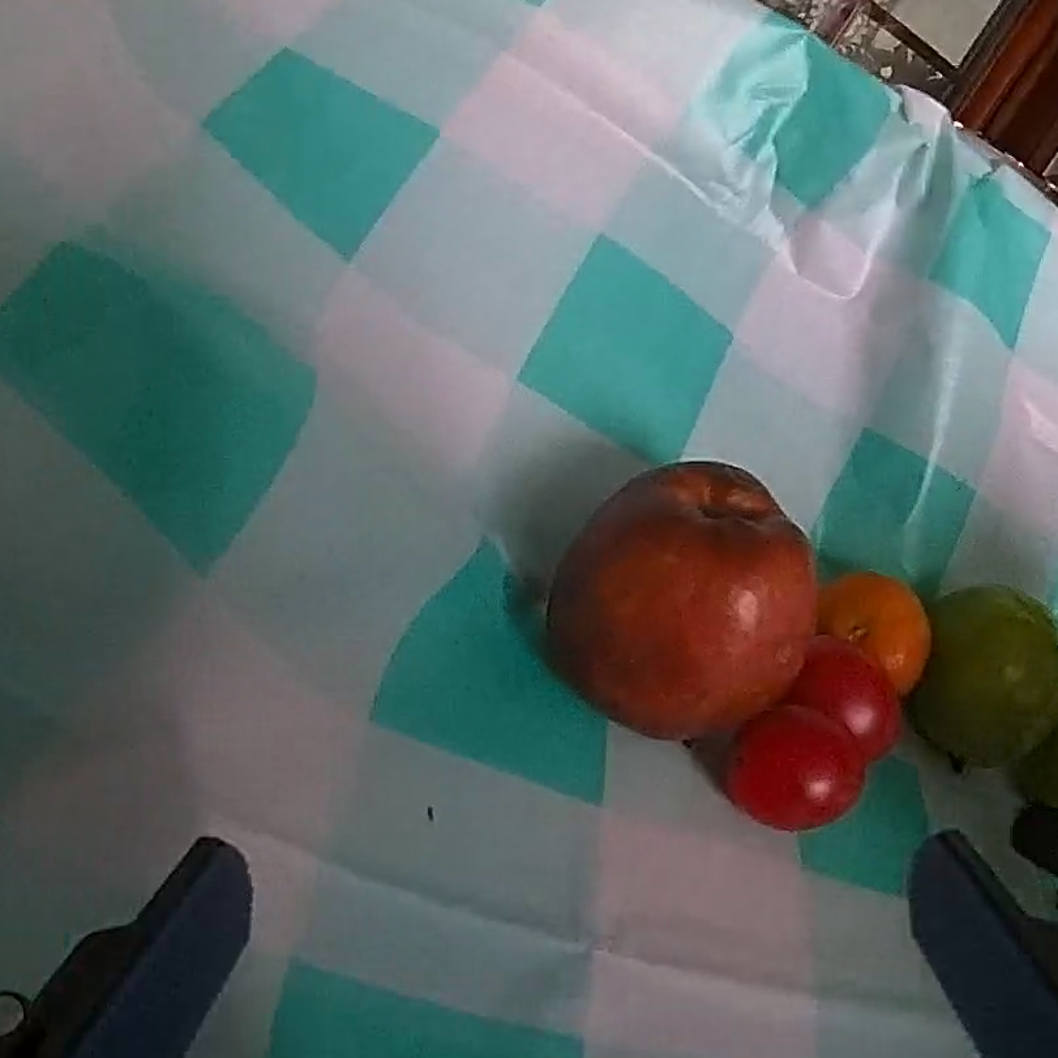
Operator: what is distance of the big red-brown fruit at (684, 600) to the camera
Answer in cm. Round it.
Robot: approx. 17 centimetres
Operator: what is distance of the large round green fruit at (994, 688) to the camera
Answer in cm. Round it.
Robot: approx. 23 centimetres
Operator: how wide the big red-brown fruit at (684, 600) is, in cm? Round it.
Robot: approx. 6 centimetres
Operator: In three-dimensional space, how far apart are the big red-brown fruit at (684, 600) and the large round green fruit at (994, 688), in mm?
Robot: approx. 125 millimetres
